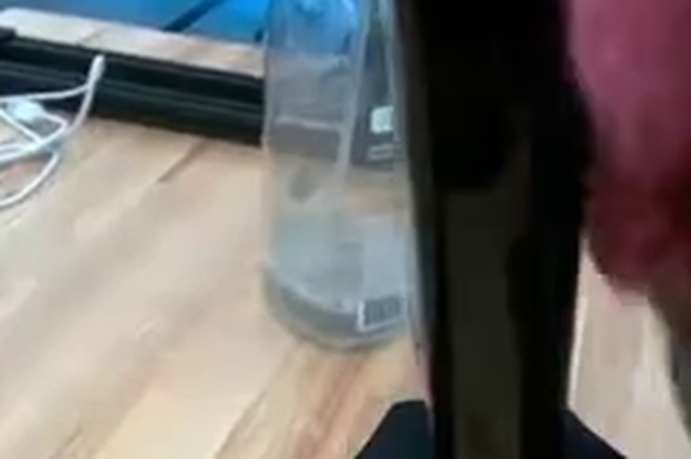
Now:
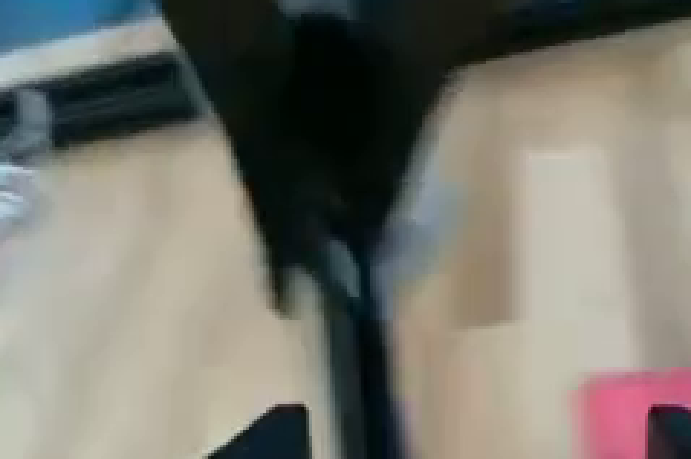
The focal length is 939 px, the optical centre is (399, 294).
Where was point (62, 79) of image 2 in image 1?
[122, 56]
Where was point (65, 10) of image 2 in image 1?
[115, 6]
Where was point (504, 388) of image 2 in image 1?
out of view
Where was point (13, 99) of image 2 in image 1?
[70, 55]
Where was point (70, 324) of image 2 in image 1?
[53, 265]
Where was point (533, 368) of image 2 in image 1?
hidden
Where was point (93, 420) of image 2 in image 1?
[45, 354]
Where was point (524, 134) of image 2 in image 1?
hidden
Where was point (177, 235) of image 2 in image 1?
[180, 227]
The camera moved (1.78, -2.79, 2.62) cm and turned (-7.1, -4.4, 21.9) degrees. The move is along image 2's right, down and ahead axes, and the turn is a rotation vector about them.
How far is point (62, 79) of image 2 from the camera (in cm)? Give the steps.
Same point in image 1: (122, 56)
Lens distortion: small
Corrected for the turn = (122, 56) rotated by (7.1, 4.4, -21.9) degrees = (99, 48)
Shift in x = 99 - 62 = 37 px
Pixels from centre = 99 - 399 = -300 px
Depth = (focal length * move right - pixels from centre * move ahead) / shift = (939 * 1.78 - (-300) * 2.62) / 37 = (1671.42 - (-786)) / 37 = 2457.42 / 37 = 66.4 cm
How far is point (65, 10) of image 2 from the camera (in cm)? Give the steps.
Same point in image 1: (115, 6)
Lens distortion: small
Corrected for the turn = (115, 6) rotated by (7.1, 4.4, -21.9) degrees = (72, 3)
Shift in x = 72 - 65 = 7 px, too small to triangulate
Depth by eye ≈ 326.9 cm
